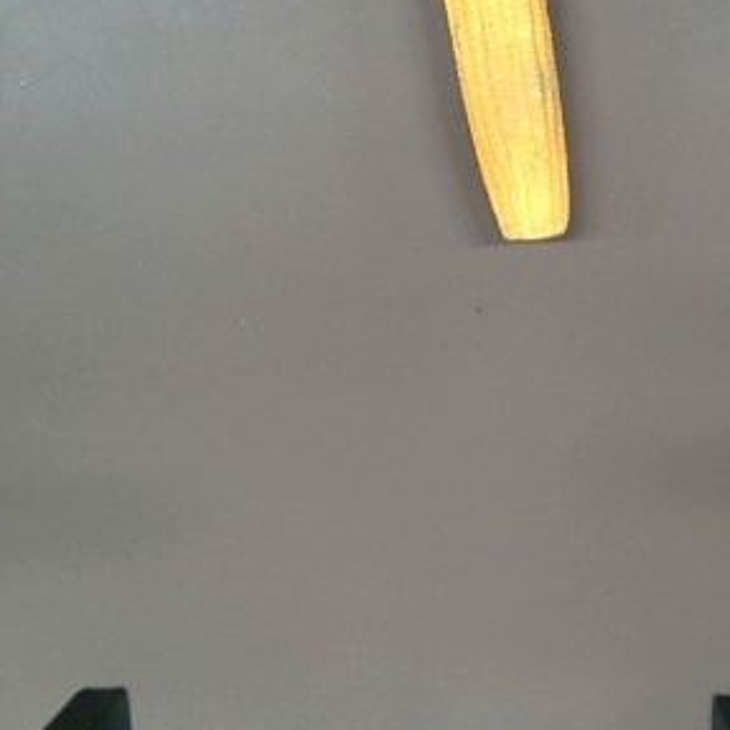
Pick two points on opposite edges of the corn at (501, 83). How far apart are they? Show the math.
Actual span ~ 4.8 cm
Endpoints: (460, 90), (556, 75)
Span in pixels = sqrt((556 - 460)**2 + (90 - 75)**2) = 97 px
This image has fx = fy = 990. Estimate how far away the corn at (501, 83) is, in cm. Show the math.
Distance from the camera = focal length * actual span / span in pixels = 990 * 4.8 / 97 = 49.0 cm
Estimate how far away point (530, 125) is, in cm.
48.7
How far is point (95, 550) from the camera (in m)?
0.59
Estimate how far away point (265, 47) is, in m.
0.52
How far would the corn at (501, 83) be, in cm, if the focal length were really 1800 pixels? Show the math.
Distance from the camera = focal length * actual span / span in pixels = 1800 * 4.8 / 97 = 89.1 cm
